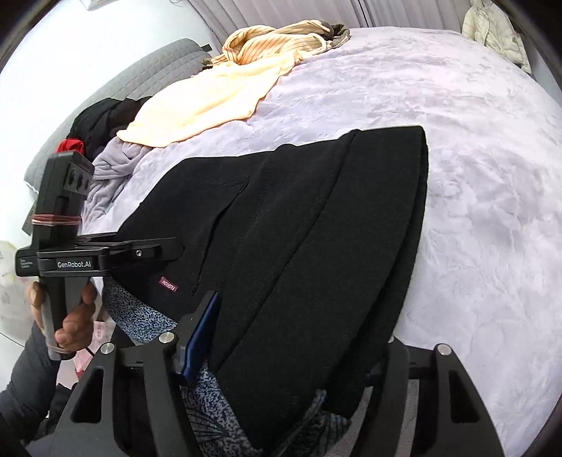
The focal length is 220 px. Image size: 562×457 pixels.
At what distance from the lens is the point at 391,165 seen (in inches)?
4.26

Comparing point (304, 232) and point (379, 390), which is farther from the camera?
point (304, 232)

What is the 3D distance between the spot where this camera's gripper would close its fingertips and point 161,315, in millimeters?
93

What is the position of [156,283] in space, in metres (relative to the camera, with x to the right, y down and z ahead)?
(-0.101, 0.038, 0.160)

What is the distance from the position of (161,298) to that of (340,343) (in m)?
0.140

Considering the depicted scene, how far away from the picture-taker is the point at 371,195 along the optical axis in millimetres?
105

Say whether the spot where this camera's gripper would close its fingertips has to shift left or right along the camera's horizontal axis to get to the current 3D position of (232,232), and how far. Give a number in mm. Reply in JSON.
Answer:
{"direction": "left", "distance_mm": 34}

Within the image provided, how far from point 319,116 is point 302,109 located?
0.056 m

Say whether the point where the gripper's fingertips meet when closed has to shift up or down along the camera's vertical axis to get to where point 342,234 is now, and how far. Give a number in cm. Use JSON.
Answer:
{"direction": "up", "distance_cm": 3.9}

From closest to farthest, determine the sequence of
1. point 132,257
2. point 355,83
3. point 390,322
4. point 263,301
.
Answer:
1. point 390,322
2. point 263,301
3. point 132,257
4. point 355,83

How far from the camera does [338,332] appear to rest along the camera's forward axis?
0.253 ft

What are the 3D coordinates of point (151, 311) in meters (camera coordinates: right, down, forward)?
(-0.099, 0.058, 0.144)

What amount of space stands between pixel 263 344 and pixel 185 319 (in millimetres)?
38

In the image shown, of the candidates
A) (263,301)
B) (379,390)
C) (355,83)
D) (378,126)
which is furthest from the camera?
(355,83)

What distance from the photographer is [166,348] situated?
2.70 inches

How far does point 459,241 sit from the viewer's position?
4.46 inches

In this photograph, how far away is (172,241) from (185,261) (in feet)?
0.066

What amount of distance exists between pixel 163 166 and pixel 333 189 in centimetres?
48.4

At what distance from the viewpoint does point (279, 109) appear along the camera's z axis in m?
0.360

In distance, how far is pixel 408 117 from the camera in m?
0.203

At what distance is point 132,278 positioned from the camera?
0.165 metres

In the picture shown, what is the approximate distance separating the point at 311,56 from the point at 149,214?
0.742 metres

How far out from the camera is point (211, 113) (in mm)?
516

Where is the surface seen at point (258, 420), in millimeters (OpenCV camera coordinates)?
(-7, 73, 64)

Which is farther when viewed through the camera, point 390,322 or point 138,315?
point 138,315

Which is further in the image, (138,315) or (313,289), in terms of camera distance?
(138,315)

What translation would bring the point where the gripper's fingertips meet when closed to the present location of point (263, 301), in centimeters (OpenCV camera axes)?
(-0.7, -0.7, -3.0)
